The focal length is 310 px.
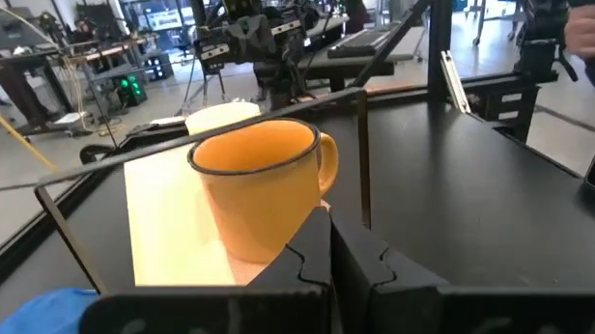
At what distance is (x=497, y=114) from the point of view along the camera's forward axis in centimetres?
75.7

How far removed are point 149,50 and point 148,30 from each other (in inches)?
11.68

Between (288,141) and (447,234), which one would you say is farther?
(447,234)

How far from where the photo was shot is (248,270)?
0.27 m

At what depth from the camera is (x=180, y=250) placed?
11.87 inches

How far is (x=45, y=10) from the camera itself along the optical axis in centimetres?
383.0

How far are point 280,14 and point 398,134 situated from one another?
0.30m

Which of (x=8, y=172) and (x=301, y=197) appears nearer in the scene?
(x=301, y=197)

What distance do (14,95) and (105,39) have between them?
1254 mm

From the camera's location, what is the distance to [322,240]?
3.06 inches

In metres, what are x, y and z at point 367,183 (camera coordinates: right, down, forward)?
(0.058, 0.014, 0.258)

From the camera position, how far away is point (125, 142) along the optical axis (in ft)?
2.40

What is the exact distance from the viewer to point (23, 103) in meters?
3.76

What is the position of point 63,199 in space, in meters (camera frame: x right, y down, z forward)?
(-0.391, 0.054, 0.519)

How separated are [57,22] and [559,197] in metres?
5.11

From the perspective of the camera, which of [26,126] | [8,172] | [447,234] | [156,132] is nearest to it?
[447,234]

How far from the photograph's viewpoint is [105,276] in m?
0.36

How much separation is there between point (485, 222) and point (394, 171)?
151 mm

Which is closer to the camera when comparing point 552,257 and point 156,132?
point 552,257

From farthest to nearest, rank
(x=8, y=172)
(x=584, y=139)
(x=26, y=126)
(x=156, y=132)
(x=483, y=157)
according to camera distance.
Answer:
(x=26, y=126) → (x=8, y=172) → (x=584, y=139) → (x=156, y=132) → (x=483, y=157)

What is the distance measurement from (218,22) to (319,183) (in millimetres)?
372

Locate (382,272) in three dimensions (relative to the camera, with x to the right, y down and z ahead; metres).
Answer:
(0.017, 0.021, 0.062)

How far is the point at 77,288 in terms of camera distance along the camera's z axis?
34.4 centimetres
